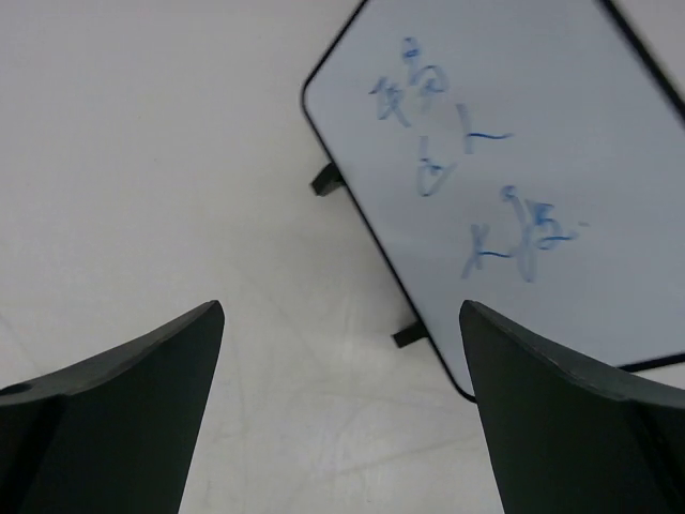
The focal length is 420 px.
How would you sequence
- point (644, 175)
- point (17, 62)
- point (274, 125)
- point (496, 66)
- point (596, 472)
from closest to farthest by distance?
point (596, 472), point (644, 175), point (496, 66), point (274, 125), point (17, 62)

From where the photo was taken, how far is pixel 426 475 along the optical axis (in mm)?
355

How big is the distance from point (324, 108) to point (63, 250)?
1.026ft

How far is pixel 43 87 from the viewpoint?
1.492 feet

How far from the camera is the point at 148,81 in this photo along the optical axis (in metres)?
0.431

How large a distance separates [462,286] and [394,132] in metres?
0.123

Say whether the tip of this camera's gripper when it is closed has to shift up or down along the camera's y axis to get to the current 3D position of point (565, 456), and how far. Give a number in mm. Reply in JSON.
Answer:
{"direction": "down", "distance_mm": 20}

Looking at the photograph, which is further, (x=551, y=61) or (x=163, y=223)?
(x=163, y=223)

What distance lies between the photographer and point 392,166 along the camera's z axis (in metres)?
0.317

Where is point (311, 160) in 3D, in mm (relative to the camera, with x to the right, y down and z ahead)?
(-30, -96, 391)

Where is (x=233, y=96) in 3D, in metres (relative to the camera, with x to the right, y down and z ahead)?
(-0.109, -0.164, 0.411)

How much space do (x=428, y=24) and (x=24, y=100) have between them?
0.451 meters

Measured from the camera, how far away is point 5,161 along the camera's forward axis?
457 mm

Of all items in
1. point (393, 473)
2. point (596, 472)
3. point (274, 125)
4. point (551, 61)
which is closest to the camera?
point (596, 472)

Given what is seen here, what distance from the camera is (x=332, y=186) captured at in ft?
1.223

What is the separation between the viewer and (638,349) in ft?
0.717

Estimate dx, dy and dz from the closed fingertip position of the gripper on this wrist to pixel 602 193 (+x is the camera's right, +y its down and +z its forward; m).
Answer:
(0.137, -0.054, 0.067)

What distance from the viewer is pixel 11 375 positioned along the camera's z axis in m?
0.438

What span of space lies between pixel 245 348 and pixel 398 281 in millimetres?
161

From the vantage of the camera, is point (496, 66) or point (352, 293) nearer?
point (496, 66)

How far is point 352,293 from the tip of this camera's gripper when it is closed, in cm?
22.6

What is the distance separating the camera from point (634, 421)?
0.061 meters

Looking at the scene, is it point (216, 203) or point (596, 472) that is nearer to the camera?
point (596, 472)

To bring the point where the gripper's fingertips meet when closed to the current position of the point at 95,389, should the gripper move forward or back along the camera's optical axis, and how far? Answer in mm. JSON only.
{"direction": "back", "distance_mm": 75}

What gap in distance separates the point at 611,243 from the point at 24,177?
54.9cm

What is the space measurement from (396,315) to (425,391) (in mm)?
69

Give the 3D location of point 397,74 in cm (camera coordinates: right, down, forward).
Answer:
(3.8, -13.4, 29.7)
